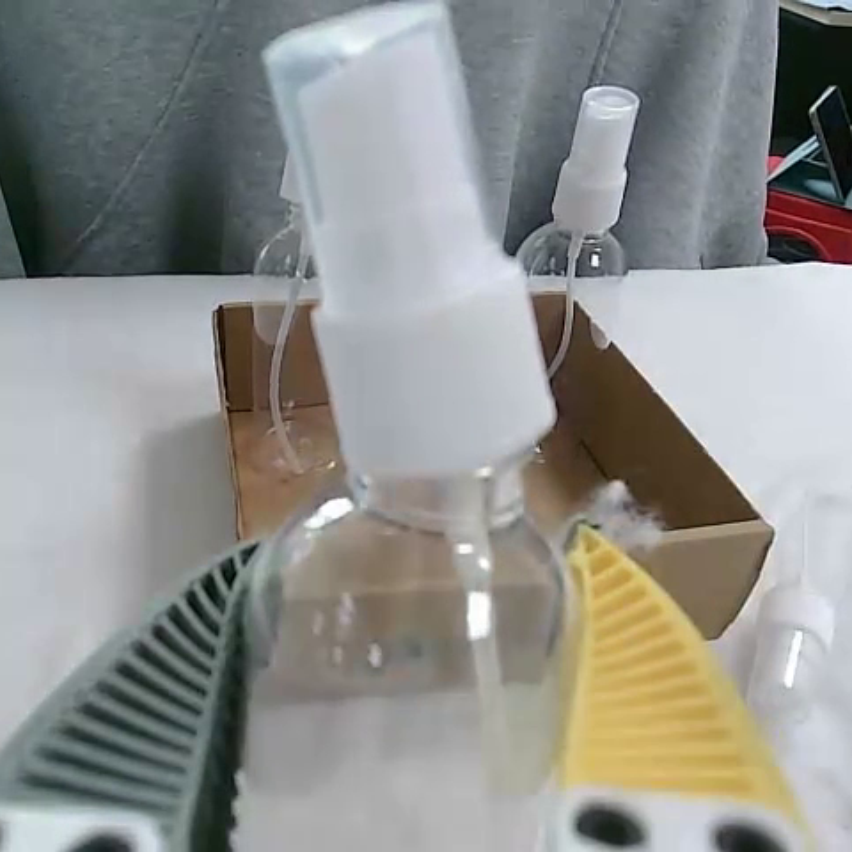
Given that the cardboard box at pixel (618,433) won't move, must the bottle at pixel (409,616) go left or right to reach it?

right

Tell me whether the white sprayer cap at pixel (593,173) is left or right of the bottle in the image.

right

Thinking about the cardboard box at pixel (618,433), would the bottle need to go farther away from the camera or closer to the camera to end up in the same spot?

farther

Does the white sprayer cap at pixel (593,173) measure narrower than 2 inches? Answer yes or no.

yes

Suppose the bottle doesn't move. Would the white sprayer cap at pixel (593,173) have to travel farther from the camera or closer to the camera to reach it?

closer

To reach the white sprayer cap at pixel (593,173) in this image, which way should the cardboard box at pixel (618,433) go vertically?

up

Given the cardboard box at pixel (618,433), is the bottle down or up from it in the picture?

down

